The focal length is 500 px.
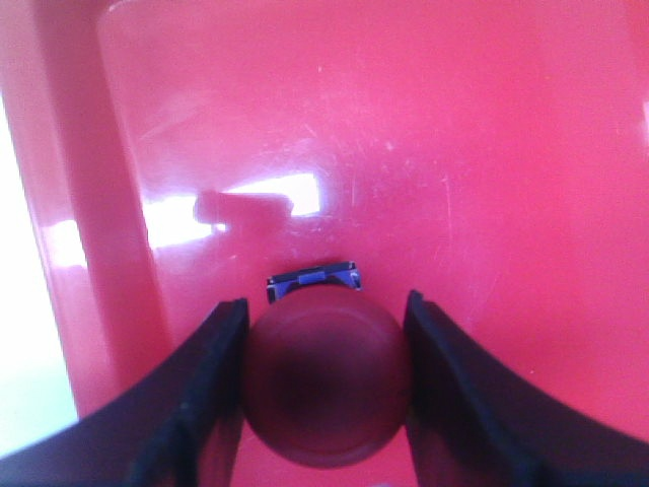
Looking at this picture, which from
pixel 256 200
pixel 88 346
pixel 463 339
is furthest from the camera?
pixel 256 200

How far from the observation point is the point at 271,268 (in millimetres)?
176

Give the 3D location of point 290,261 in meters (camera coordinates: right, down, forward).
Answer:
(-0.012, 0.014, 0.177)

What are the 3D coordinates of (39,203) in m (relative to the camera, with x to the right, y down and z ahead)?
(-0.084, -0.005, 0.148)

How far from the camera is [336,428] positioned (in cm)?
10.4

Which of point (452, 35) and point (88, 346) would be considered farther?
point (452, 35)

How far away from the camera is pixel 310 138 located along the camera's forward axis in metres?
0.18

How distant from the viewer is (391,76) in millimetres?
182

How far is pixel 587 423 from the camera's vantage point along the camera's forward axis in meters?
0.07

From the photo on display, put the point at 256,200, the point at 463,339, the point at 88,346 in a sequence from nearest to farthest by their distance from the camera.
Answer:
the point at 463,339
the point at 88,346
the point at 256,200

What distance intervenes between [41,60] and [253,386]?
11.5cm

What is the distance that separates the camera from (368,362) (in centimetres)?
10.5

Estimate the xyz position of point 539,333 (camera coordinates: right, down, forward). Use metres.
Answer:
(0.081, 0.043, 0.190)

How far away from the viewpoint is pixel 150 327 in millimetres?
167

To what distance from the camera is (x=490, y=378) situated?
8.3 centimetres

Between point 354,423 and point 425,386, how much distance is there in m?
0.02

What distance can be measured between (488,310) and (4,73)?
17.7cm

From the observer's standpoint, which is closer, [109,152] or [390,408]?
[390,408]

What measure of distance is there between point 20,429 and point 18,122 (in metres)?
0.10

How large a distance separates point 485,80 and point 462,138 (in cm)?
2.3

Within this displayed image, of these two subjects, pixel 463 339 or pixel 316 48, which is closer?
pixel 463 339

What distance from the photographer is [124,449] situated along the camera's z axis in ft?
0.21

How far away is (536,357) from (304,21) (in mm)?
151
